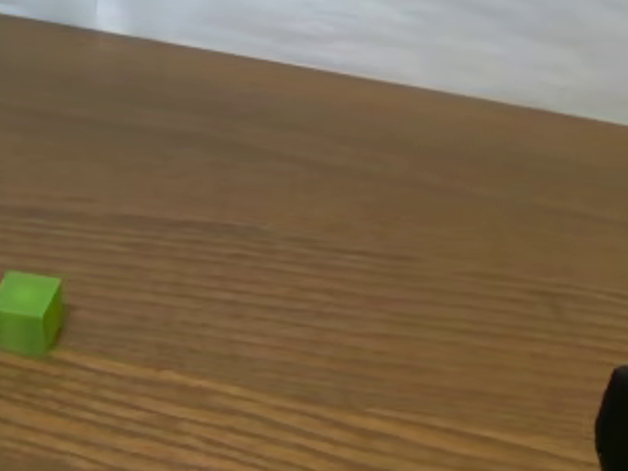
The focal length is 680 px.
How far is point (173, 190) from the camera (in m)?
0.441
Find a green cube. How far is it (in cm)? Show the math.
Pixel: (27, 297)
Endpoints: (23, 274), (23, 354)
Size in pixels = 354 − 274 = 80 px
Physical size ≈ 3.7 cm
Distance = focal length × physical size ÷ size in pixels = 680 × 3.7 ÷ 80 = 31.4 cm
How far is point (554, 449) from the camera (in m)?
0.308
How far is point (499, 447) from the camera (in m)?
0.305
